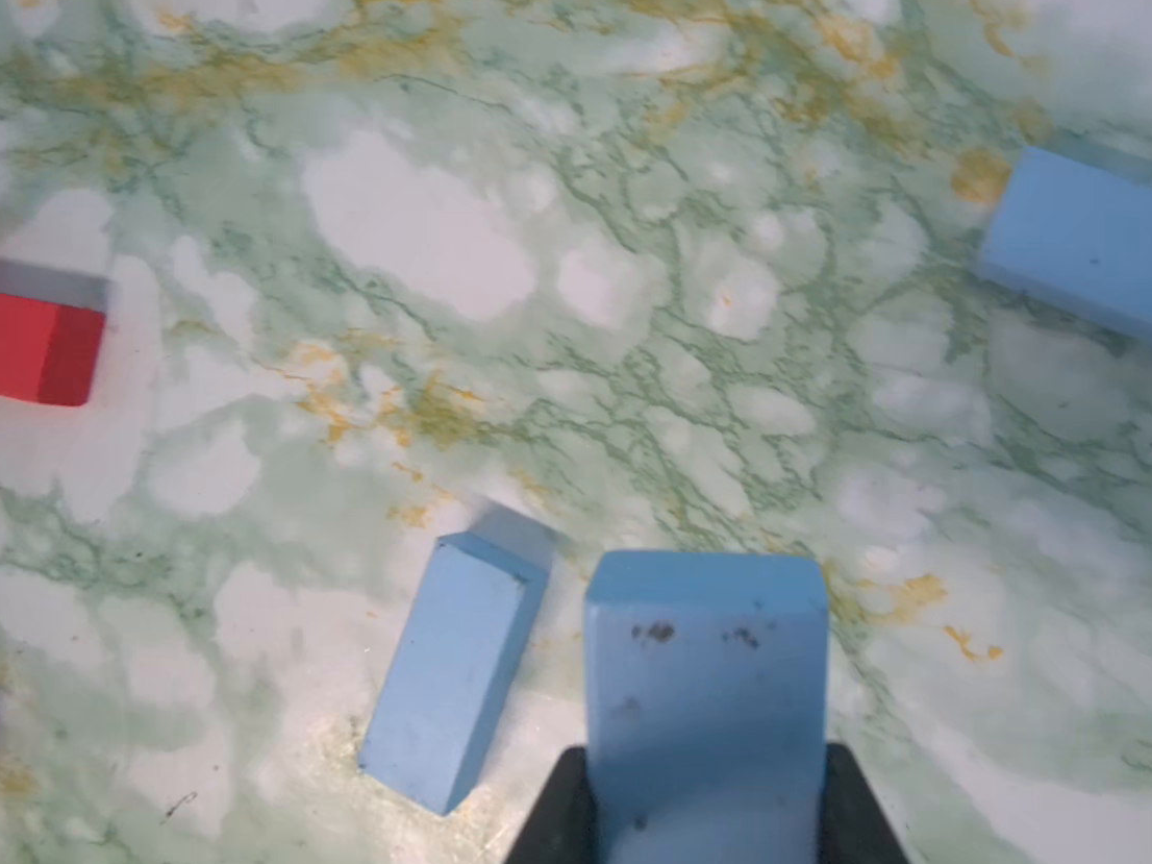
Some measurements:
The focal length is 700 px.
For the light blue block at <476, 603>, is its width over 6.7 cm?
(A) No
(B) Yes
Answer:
A
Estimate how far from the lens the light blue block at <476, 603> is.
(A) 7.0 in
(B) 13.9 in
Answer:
A
